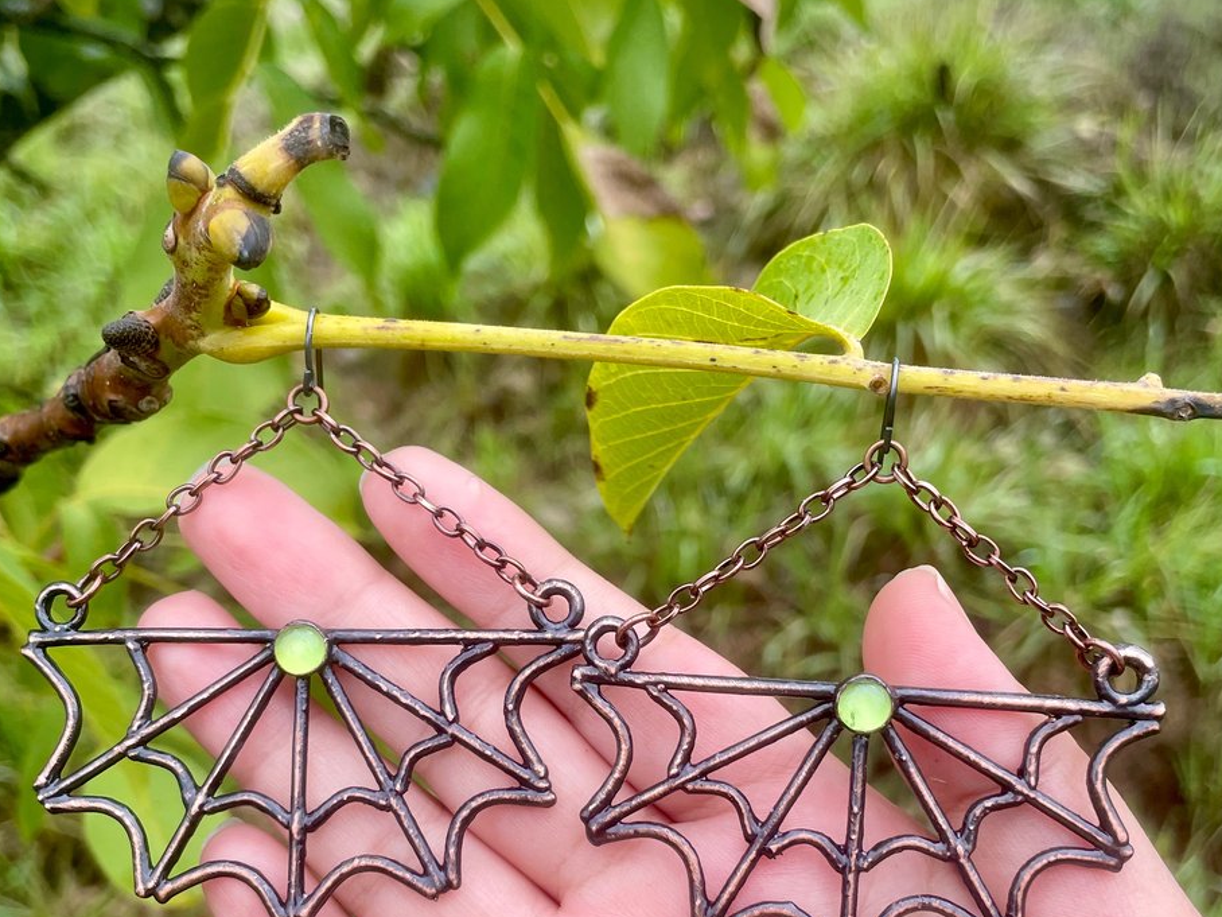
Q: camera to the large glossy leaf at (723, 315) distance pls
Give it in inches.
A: Approximately 7.3 in
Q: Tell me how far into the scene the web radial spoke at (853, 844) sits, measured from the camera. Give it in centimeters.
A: Approximately 21.1 cm
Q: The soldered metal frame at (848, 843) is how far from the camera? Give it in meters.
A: Approximately 0.212 m
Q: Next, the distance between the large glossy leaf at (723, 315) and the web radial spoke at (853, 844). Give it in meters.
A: Approximately 0.062 m
